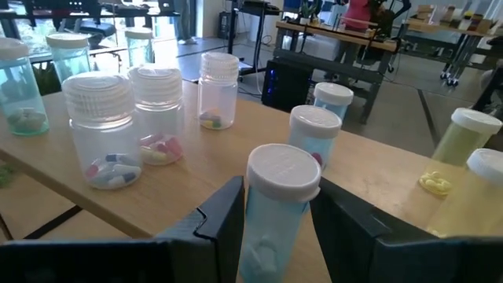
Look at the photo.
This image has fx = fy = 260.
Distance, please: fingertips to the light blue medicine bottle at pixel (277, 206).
Something like 1.0 inches.
